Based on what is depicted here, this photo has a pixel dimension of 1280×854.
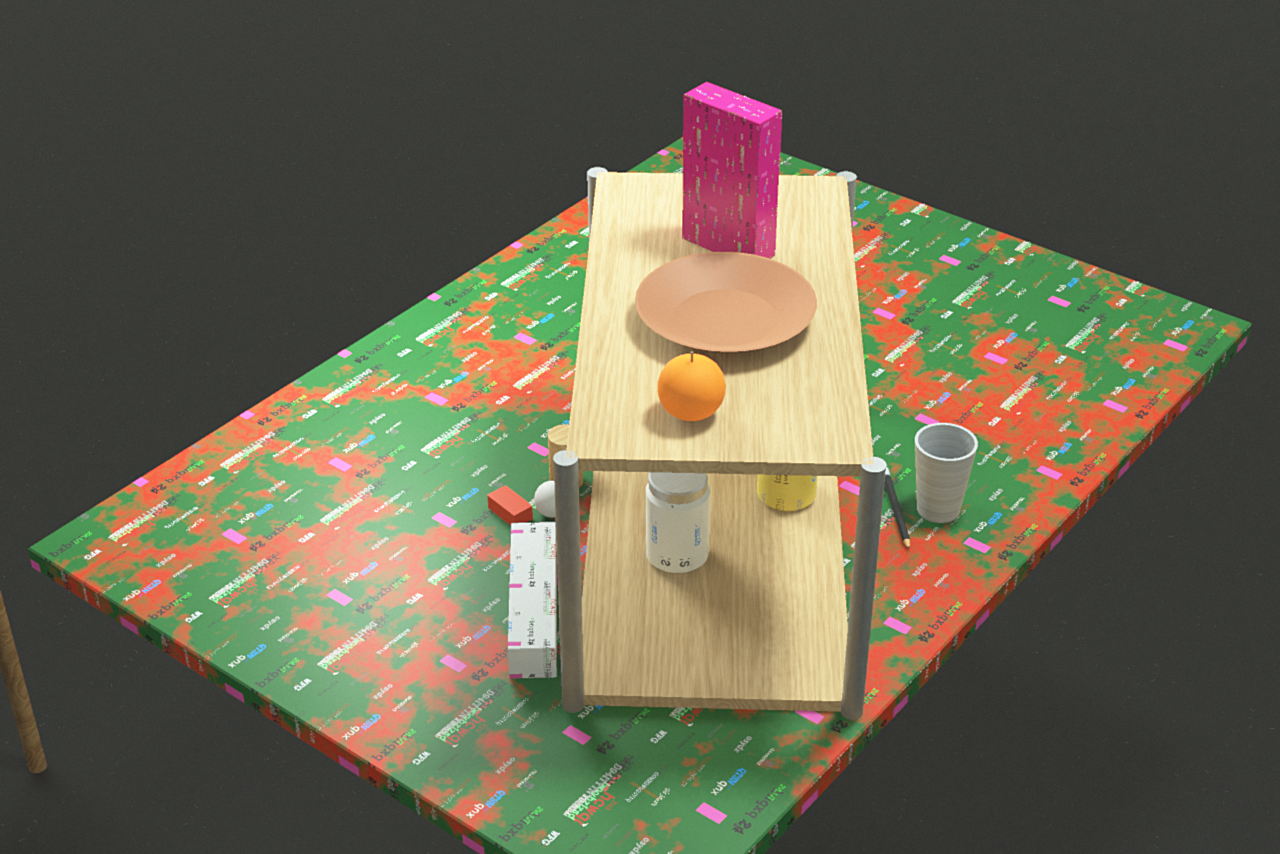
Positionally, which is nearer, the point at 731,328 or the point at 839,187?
the point at 731,328

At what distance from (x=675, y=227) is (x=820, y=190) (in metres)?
0.175

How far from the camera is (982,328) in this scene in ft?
7.938

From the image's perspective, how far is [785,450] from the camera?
1720 mm

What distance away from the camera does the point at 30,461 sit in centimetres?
370.1

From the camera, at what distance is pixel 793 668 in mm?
1915

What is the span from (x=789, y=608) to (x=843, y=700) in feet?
0.476

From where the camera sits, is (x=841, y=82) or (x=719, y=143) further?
(x=841, y=82)

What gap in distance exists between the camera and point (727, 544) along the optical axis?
6.780 feet

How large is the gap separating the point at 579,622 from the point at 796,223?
1.643 ft

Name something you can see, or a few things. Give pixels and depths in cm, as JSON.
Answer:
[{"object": "block", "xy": [510, 506], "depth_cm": 211.2}, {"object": "plate", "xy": [726, 301], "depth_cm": 190.6}]

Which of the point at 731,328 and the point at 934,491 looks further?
the point at 934,491

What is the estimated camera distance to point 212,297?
13.643ft

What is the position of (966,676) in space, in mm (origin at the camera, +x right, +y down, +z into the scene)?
(543, 415, 3228)

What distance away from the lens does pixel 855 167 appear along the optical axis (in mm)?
4604

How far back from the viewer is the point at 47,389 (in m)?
3.890

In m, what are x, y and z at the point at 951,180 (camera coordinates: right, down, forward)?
(0.731, -0.579, 4.554)

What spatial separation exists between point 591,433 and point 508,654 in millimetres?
285
